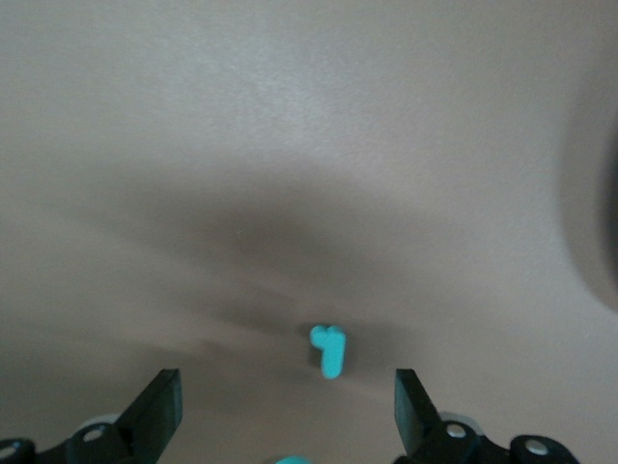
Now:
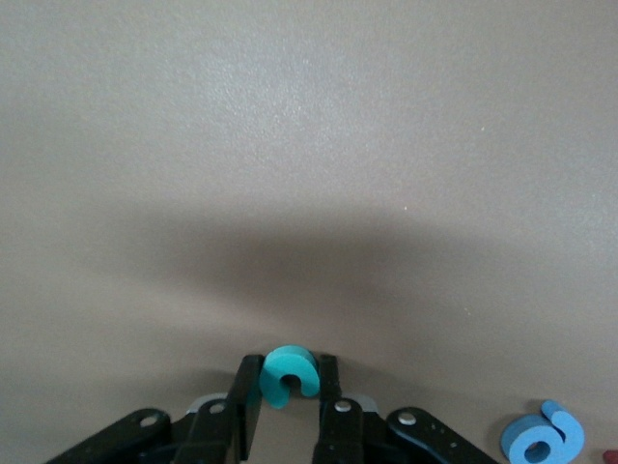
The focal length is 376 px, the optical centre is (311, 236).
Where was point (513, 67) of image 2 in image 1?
[477, 281]
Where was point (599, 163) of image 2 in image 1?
[522, 349]
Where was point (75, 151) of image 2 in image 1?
[140, 303]
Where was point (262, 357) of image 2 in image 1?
on the gripper
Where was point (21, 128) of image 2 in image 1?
[98, 282]
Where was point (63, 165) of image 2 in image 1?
[128, 313]
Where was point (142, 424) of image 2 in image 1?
on the gripper
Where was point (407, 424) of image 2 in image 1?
on the gripper
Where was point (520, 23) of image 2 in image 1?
[487, 254]
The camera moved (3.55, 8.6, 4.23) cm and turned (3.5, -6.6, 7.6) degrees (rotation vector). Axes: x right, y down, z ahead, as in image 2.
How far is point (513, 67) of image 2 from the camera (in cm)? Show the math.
Match in image 1: (477, 281)
Lens distortion: small
With the camera's turn undone = (477, 281) rotated by (-3.5, 6.6, -7.6) degrees = (540, 281)
Parallax in y = 281 - 67 = 214 px
Pixels from centre = 281 - 236 = 45 px
Depth = (focal length * move down - pixels from centre * move ahead) / parallax = (376 * 8.6 - 45 * 4.23) / 214 = (3233.6 - 190.35) / 214 = 3043.25 / 214 = 14.2 cm
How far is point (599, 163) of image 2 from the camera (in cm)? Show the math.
Match in image 1: (522, 349)
Lens distortion: small
With the camera's turn undone = (522, 349) rotated by (-3.5, 6.6, -7.6) degrees = (605, 350)
Parallax in y = 350 - 163 = 187 px
Pixels from centre = 350 - 236 = 114 px
Depth = (focal length * move down - pixels from centre * move ahead) / parallax = (376 * 8.6 - 114 * 4.23) / 187 = (3233.6 - 482.22) / 187 = 2751.38 / 187 = 14.7 cm
